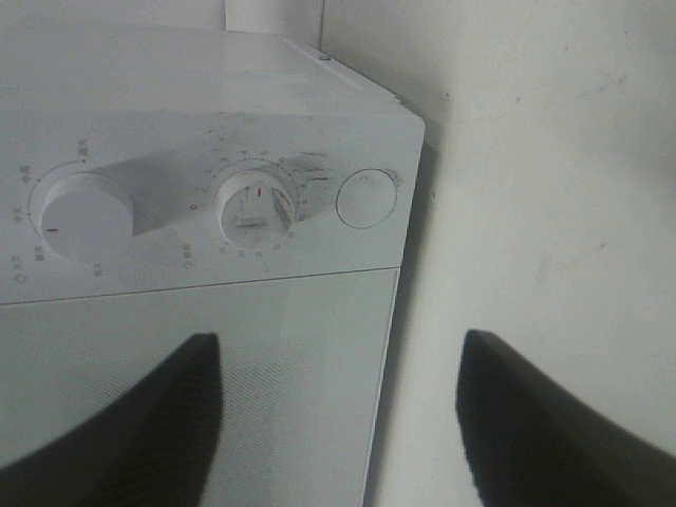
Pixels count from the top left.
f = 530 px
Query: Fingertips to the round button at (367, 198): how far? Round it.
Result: 7 inches
